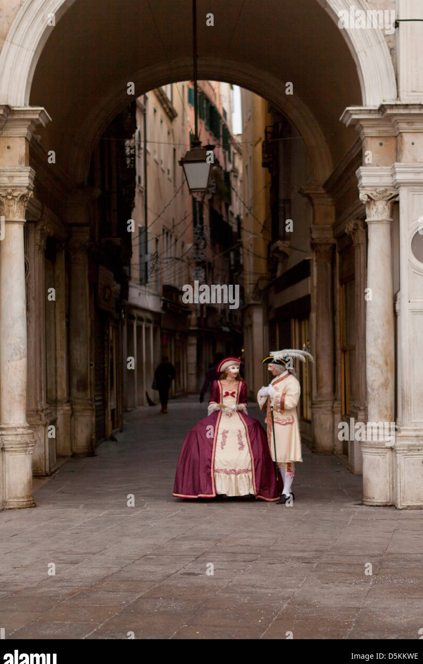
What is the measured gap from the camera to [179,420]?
91.9 feet

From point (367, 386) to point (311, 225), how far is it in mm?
6637

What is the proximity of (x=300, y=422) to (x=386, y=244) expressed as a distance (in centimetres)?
1069

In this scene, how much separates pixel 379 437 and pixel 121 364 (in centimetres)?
1338

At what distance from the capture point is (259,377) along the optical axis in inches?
1534

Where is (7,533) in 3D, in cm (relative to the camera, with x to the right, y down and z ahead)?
(-195, 193, 998)

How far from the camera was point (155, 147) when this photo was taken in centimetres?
4120

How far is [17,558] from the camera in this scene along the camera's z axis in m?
8.59

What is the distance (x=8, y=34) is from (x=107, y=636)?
320 inches

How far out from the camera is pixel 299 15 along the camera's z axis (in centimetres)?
1452

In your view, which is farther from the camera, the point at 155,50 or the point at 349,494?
the point at 155,50

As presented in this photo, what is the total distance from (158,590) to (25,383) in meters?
5.22

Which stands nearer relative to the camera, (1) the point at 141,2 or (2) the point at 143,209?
(1) the point at 141,2

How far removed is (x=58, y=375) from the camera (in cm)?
1716

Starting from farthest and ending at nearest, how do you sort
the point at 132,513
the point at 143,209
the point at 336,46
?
the point at 143,209, the point at 336,46, the point at 132,513

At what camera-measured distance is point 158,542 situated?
9249 mm

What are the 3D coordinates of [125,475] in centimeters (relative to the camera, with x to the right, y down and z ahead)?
(-124, 207, 1513)

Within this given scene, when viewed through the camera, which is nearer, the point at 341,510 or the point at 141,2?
the point at 341,510

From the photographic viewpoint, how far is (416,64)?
11623 mm

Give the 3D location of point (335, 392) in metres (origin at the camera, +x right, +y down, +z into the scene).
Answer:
(2.12, 1.03, 17.84)

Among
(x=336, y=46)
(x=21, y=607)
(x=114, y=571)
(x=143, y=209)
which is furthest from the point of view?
(x=143, y=209)

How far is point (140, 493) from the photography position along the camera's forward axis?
1302 cm

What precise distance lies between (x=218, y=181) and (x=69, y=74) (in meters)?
44.9
